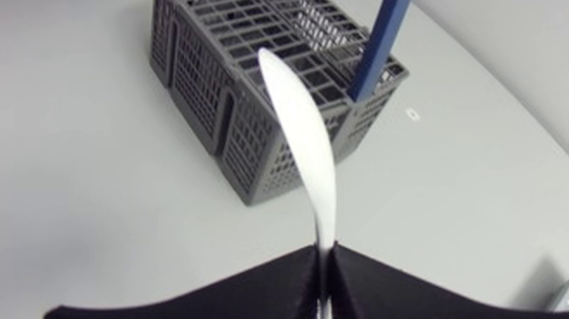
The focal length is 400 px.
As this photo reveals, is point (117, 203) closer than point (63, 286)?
No

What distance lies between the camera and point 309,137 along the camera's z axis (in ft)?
0.330

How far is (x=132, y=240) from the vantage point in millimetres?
301

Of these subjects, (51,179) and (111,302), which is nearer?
(111,302)

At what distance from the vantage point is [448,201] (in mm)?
414

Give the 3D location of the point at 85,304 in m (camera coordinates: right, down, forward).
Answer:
(-0.153, 0.109, 0.259)

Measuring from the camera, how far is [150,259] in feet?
0.970

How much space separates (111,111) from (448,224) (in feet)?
1.211

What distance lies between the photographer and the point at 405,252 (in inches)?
14.17

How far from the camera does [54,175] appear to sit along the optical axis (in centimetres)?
31.2

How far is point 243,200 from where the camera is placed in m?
0.348

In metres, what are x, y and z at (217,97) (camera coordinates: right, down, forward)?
(-0.055, -0.049, 0.315)

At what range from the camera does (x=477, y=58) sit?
66.1 centimetres

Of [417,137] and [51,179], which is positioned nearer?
[51,179]

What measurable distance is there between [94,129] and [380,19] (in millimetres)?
278

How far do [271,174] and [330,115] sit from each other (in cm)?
7.0

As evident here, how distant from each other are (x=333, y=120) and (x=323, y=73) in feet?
0.120
